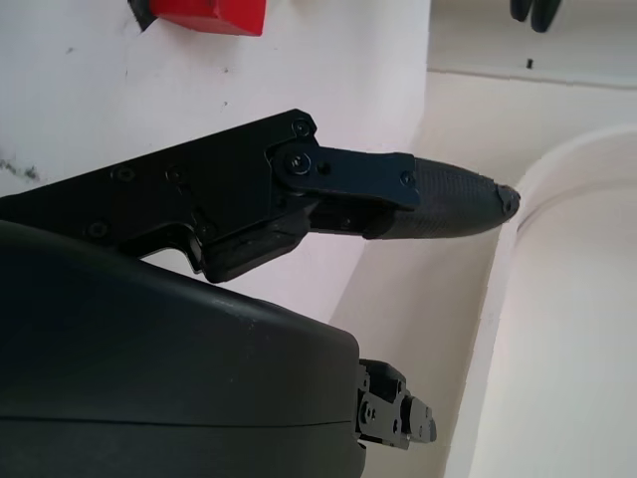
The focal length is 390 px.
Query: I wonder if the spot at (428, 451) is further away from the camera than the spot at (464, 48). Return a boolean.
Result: False
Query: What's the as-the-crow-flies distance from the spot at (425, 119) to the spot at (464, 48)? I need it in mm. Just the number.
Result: 662
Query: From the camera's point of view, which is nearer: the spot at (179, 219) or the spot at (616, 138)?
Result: spot at (179, 219)
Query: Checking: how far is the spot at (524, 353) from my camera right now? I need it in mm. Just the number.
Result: 764
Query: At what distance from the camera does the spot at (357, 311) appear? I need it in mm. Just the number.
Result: 765
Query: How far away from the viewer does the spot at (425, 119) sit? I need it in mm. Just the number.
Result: 1050
